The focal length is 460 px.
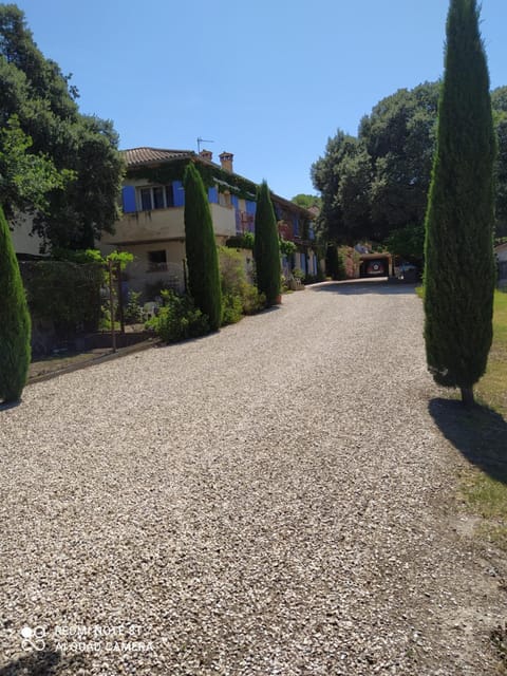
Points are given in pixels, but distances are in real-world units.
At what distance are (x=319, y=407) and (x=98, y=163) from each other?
46.0ft

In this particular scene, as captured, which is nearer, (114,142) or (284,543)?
(284,543)

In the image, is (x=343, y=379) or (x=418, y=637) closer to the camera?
(x=418, y=637)

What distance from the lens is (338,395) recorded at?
597 cm

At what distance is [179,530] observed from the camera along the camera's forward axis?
2.96 meters

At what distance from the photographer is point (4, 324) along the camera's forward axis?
6094 millimetres

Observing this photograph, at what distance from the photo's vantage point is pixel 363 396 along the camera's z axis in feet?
19.2

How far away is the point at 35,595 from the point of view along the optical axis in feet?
7.82

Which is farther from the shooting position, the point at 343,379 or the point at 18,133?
the point at 18,133

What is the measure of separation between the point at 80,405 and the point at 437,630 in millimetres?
5091

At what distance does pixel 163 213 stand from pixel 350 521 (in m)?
18.7

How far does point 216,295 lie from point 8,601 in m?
10.9

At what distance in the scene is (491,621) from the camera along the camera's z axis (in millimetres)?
2135

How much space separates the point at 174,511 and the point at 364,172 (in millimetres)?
28510

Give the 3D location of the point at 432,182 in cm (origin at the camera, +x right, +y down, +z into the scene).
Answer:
(215, -187, 548)

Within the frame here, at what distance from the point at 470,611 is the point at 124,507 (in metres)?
2.26

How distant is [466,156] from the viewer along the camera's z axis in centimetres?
516

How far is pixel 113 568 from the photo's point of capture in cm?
258

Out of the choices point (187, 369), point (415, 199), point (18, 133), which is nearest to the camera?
point (187, 369)

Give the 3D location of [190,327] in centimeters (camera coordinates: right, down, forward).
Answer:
(-165, -26, 1198)

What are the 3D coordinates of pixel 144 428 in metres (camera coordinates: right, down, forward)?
(-1.20, 0.99, 5.01)

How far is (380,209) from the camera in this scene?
88.9 ft

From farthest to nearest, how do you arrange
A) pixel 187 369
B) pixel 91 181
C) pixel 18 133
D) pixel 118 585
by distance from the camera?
pixel 91 181
pixel 18 133
pixel 187 369
pixel 118 585
